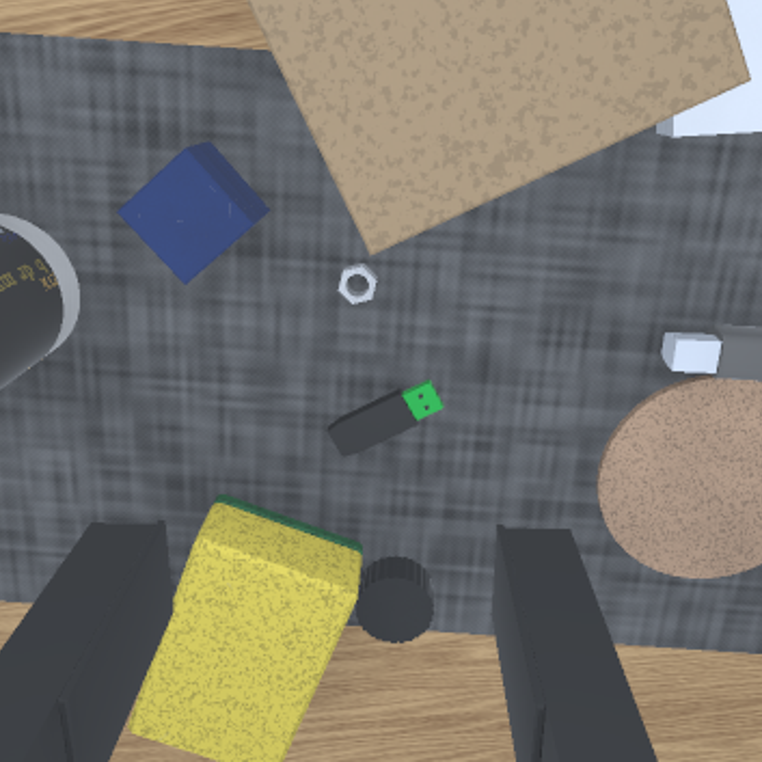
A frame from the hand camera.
The plug at pixel (383, 417) lies roughly 18.3 cm from the fingertips.
The Euclidean distance from the gripper fingertips to the plug at pixel (732, 352) is 20.8 cm.
To land the fingertips on the block at pixel (193, 210), translate the gripper 5.8 cm left, 3.2 cm up and 15.1 cm forward.
To aim the arm at the cap at pixel (396, 601), jog it 0.9 cm right and 13.2 cm down.
